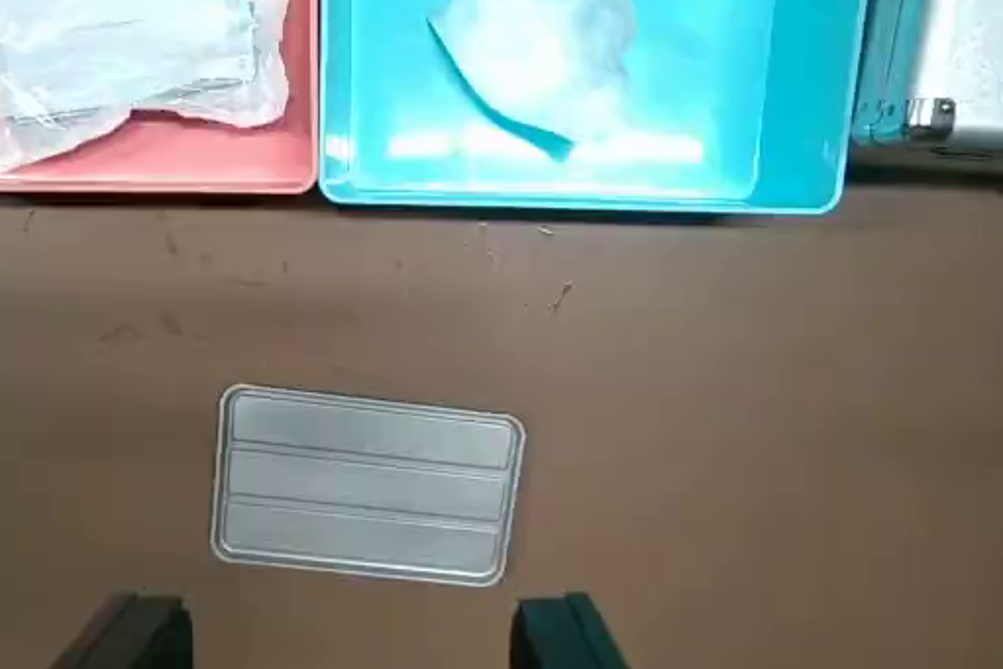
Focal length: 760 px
If the small metal tray located at <332, 483> had to be moved to sit on the centre marker, should it go right or left?
Answer:
Right
Would a person facing the camera need to reach to their right to get the small metal tray located at <332, 483>?
Answer:
Yes
